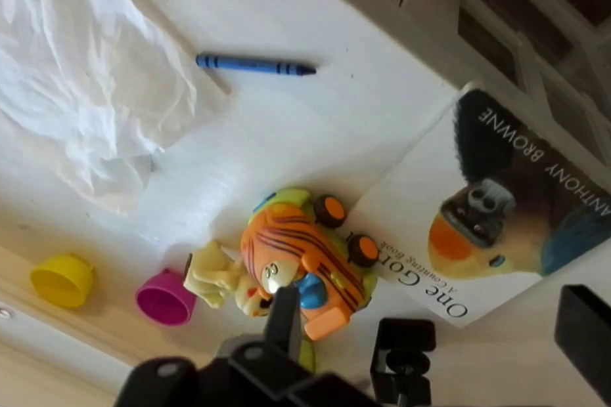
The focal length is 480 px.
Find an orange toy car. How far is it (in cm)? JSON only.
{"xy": [299, 255], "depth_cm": 36.5}
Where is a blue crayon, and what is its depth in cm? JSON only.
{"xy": [211, 61], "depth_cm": 33.7}
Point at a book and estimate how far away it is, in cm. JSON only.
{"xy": [483, 214], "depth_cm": 36.7}
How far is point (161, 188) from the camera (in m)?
0.432
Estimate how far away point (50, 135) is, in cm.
41.3
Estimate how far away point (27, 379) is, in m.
0.518
